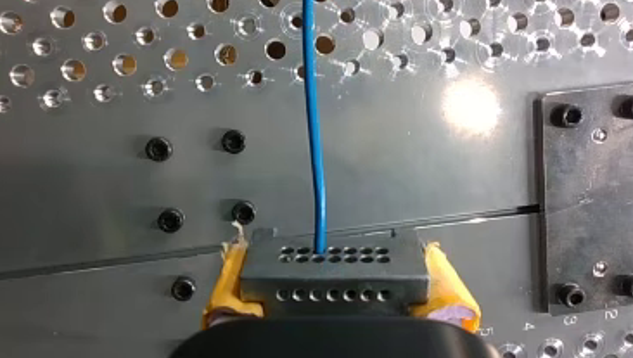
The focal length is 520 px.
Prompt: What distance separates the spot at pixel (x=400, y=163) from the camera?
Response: Somewhere near 22.3 cm.

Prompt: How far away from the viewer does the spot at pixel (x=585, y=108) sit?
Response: Estimated at 21.9 cm.

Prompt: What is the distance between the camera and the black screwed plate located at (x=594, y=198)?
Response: I'd estimate 22.6 cm.

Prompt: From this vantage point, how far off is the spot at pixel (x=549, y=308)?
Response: Approximately 23.5 cm.

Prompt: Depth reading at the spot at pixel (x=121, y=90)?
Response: Maybe 21.2 cm.

